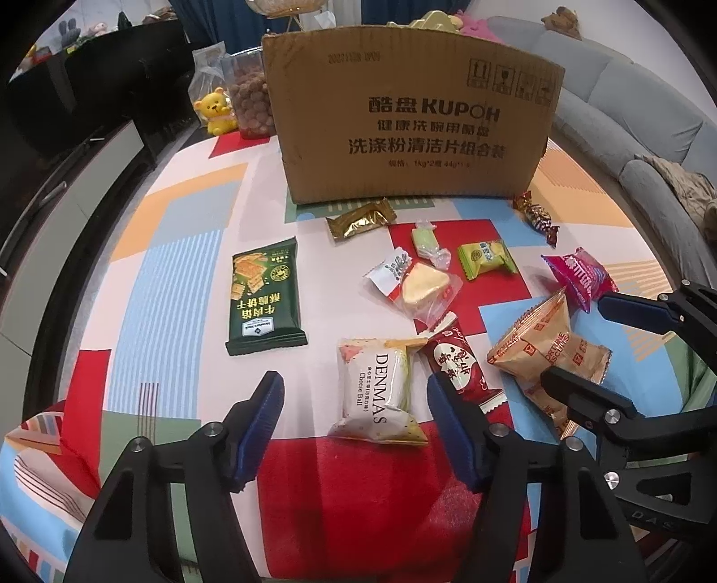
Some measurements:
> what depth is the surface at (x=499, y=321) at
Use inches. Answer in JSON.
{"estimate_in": 6.5}
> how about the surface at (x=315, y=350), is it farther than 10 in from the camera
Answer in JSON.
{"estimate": false}
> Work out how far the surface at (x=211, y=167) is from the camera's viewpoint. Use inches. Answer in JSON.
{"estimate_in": 11.6}
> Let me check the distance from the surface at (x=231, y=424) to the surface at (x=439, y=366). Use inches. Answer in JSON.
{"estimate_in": 4.2}
